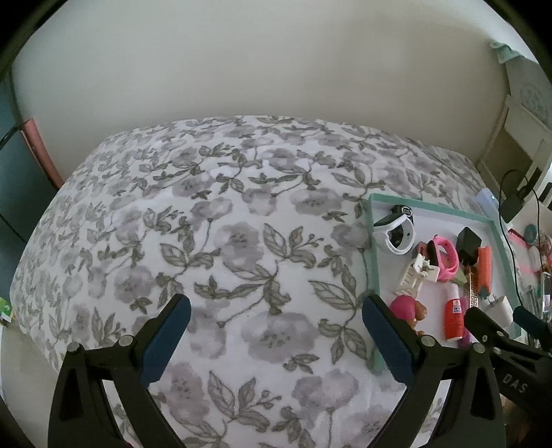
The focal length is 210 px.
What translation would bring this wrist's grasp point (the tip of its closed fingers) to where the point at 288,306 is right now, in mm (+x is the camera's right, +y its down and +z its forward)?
(15, 42, 95)

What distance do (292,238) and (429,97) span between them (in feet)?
1.795

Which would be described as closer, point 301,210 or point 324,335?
point 324,335

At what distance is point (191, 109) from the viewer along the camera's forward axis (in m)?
0.513

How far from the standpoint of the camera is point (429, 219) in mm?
280

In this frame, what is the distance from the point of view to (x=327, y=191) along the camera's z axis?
0.320m

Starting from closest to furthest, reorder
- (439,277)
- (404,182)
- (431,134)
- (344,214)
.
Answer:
(439,277) < (344,214) < (404,182) < (431,134)

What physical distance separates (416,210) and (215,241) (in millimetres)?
306

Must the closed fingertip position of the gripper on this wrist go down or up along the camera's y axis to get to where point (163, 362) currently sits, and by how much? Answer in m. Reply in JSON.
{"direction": "down", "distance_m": 0.019}

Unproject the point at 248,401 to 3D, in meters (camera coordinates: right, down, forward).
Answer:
(-0.027, 0.166, 0.165)

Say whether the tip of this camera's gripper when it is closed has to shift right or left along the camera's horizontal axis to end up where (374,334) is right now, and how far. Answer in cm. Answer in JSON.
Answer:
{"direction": "right", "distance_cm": 5.1}

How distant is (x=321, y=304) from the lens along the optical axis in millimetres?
225

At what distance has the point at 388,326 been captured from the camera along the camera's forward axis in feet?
0.259

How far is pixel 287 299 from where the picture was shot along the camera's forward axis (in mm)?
230

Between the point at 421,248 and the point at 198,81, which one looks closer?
the point at 421,248

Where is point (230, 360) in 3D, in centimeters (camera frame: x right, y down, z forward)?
(-4.7, 12.9, 19.2)

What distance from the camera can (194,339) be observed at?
0.670ft

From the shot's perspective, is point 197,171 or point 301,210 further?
point 197,171

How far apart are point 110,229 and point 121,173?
7.33 inches

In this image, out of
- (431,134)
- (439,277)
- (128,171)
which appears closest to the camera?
(439,277)

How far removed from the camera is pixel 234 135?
1.416 feet

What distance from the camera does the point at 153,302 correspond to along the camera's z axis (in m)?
0.227

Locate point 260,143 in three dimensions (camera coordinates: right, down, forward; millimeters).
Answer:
(-29, -194, 408)

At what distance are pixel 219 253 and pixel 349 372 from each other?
21.0 centimetres

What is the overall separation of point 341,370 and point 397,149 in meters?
0.453

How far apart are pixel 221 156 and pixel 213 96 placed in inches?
10.29

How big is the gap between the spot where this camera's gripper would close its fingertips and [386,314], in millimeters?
69
